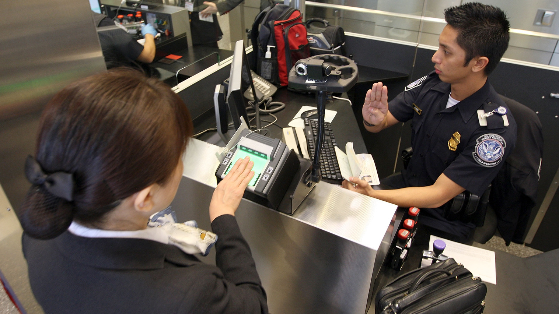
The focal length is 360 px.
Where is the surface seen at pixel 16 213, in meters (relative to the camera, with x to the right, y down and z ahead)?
(-0.92, 0.20, 1.23)

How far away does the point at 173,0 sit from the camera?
358 cm

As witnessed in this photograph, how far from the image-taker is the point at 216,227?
0.89 m

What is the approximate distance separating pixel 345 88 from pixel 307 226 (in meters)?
0.40

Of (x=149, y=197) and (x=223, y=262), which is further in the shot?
(x=223, y=262)

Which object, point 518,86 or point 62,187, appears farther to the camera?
point 518,86

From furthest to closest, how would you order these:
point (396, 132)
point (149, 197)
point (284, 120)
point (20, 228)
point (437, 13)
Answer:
point (437, 13), point (396, 132), point (284, 120), point (20, 228), point (149, 197)

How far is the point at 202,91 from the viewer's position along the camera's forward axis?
2.04 meters

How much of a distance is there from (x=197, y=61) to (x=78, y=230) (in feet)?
5.33

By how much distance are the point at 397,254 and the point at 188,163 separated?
786 mm

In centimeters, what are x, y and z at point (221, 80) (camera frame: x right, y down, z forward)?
(-35, -47, 217)

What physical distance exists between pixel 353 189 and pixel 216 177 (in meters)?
0.60

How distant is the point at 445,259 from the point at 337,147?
0.69 meters

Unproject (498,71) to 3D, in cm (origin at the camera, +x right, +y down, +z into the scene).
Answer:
(127, -50, 208)

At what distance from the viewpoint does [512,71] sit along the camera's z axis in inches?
80.7

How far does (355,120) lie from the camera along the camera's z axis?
6.68 ft

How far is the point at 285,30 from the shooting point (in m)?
2.25

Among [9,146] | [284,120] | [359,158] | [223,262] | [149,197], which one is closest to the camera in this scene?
[149,197]

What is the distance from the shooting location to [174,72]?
89.9 inches

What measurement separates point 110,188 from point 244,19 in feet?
11.8

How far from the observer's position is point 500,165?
150 cm

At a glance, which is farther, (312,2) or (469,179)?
(312,2)

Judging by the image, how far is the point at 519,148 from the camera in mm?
1573
